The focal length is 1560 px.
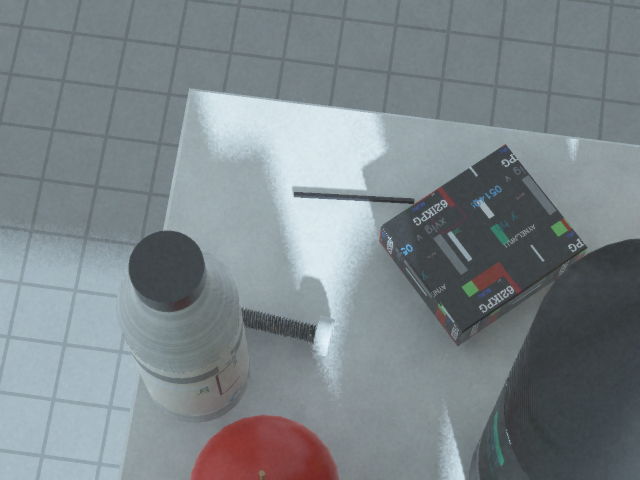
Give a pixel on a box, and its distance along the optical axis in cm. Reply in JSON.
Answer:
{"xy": [481, 244], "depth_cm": 76.2}

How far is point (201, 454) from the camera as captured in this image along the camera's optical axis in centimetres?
70.7

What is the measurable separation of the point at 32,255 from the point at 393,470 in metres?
0.85

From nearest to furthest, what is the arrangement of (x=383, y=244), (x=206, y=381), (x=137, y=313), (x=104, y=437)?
1. (x=137, y=313)
2. (x=206, y=381)
3. (x=383, y=244)
4. (x=104, y=437)

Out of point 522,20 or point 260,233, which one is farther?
point 522,20

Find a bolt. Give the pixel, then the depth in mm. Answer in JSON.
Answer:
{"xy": [293, 328], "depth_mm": 761}

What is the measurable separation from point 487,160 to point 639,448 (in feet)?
0.97

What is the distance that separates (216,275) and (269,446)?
0.302ft

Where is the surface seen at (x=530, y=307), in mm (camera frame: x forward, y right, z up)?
(777, 105, -34)

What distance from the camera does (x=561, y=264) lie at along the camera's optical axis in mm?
759

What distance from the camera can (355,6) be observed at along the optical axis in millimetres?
1623

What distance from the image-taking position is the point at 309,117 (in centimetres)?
81.2

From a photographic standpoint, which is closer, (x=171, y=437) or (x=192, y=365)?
(x=192, y=365)

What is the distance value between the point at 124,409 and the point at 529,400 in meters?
0.98

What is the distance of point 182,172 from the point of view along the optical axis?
80.2cm

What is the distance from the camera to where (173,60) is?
5.258 feet

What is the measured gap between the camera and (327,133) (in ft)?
2.65

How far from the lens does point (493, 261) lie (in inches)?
29.90

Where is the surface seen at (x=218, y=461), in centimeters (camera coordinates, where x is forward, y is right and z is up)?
(69.3, -4.5, -9.9)
